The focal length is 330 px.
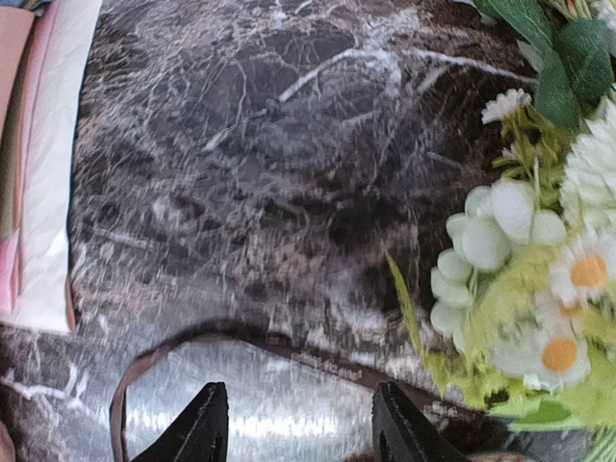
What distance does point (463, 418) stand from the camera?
13.4cm

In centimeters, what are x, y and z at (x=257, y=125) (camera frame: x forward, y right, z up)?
(13.6, -1.8, 4.5)

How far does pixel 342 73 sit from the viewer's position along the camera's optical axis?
0.440 feet

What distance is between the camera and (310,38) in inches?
5.28

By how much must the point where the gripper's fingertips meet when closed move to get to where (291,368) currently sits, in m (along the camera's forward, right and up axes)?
(0.043, -0.004, -0.008)

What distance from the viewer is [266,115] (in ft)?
0.44

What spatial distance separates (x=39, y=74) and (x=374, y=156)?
0.633ft

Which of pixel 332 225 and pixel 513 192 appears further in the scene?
pixel 332 225

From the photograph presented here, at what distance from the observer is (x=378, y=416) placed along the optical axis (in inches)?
3.64

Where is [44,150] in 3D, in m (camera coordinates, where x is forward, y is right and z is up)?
(0.136, -0.136, 0.043)

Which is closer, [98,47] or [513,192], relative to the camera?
[513,192]

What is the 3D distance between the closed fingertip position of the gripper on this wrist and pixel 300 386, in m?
0.05

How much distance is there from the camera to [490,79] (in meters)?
0.13

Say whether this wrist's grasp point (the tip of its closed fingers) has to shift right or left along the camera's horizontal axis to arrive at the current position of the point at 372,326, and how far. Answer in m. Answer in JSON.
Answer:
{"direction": "right", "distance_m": 0.031}

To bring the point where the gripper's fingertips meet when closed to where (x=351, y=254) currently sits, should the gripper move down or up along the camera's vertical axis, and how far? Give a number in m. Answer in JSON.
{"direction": "up", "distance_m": 0.042}

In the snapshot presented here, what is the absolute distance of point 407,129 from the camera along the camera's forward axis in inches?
5.26

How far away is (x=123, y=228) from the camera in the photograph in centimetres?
13.8

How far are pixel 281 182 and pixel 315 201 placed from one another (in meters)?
0.02

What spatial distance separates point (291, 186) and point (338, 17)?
0.281 ft

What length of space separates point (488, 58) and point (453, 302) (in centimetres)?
12.1

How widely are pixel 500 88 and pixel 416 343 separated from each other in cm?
12.9

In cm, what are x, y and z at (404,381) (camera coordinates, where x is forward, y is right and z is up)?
(13.5, 4.8, -6.9)

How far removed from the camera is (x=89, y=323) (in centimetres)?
14.0

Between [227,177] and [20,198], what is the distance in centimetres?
12.2
